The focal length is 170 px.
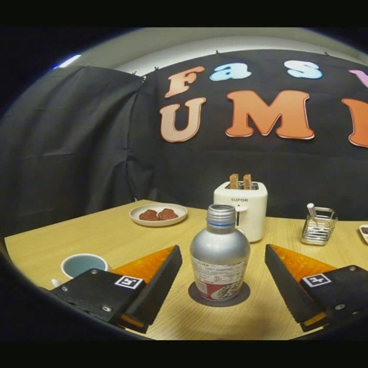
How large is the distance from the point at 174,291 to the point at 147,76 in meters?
1.324

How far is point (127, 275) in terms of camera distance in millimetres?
94

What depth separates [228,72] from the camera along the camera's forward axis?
0.644 m

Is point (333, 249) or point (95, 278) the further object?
point (333, 249)

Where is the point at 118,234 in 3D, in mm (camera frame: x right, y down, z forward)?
(-209, 171, 468)

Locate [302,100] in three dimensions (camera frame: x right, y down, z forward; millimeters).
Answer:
(464, -415, 485)

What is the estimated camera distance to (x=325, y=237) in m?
0.278

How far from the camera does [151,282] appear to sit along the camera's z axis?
0.088 metres

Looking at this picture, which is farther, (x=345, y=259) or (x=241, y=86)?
(x=241, y=86)

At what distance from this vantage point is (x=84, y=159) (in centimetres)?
78.3

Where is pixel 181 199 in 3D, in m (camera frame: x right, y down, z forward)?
(-0.017, 0.099, 0.933)

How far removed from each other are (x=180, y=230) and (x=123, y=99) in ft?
3.154

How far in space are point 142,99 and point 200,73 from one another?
417mm

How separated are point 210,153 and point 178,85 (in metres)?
0.528

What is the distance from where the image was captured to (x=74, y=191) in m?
0.748

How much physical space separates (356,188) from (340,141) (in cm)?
24.1

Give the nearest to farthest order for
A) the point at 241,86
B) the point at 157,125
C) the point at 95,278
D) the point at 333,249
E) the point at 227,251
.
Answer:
1. the point at 95,278
2. the point at 227,251
3. the point at 333,249
4. the point at 241,86
5. the point at 157,125

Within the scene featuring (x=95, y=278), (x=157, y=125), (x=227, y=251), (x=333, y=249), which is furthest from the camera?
(x=157, y=125)

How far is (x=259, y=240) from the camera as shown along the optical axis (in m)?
0.387

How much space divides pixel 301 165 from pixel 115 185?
94.9 cm

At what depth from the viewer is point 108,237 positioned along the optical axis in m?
0.437

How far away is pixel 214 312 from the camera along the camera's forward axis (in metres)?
0.173

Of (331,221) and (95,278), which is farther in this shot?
(331,221)
